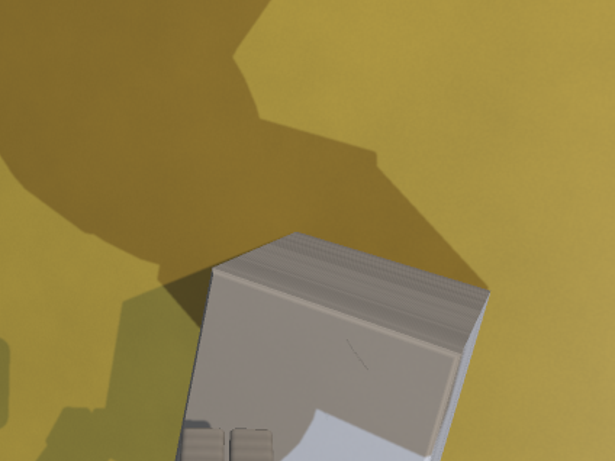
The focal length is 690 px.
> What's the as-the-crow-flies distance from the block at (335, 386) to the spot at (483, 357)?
5.6 cm
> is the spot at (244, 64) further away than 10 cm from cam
yes
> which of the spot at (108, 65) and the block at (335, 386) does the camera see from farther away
the spot at (108, 65)
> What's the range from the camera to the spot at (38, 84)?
21.3 cm
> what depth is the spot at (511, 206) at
17.1 cm
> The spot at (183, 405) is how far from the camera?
21.3 cm
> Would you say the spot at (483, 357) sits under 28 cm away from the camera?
yes
